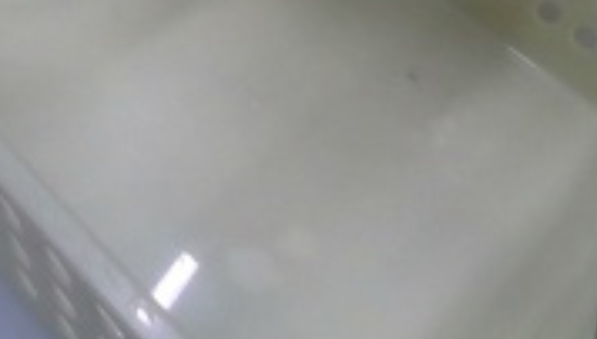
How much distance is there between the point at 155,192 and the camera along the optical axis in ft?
0.68

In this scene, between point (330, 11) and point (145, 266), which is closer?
point (145, 266)

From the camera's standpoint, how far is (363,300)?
0.20m

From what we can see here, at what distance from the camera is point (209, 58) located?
0.24 meters

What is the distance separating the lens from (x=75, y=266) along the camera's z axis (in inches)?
4.07

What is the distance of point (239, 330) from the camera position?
0.627 ft

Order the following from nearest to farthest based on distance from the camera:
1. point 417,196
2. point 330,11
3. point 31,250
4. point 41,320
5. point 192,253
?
point 31,250 → point 41,320 → point 192,253 → point 417,196 → point 330,11

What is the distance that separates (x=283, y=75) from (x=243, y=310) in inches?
3.40

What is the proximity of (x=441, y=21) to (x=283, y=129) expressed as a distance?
85mm

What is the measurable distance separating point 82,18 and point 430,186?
0.13 m

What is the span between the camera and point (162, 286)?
0.19m

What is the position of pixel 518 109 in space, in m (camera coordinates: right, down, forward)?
(0.075, -0.021, 0.263)

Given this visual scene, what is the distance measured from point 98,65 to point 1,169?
127 mm

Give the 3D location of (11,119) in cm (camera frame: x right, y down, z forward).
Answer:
(-8.6, -1.5, 21.0)

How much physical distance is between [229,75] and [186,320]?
0.287ft

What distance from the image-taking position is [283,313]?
19.7 centimetres

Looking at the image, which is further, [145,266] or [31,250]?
[145,266]

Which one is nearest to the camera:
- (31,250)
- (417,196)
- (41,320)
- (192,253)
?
(31,250)

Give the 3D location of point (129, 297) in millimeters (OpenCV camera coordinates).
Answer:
(-24, 18, 101)

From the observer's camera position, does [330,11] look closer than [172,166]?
No

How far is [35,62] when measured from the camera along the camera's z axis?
0.733ft

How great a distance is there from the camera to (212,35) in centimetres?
24.8
